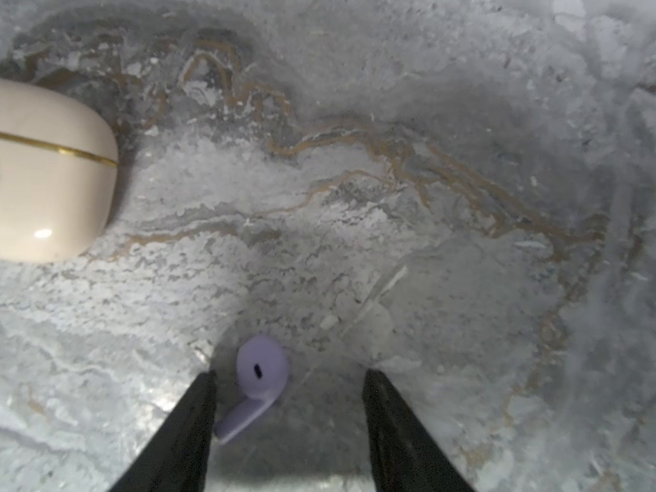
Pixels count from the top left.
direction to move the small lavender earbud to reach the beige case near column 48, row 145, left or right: left
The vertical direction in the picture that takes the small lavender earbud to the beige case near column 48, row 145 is up.
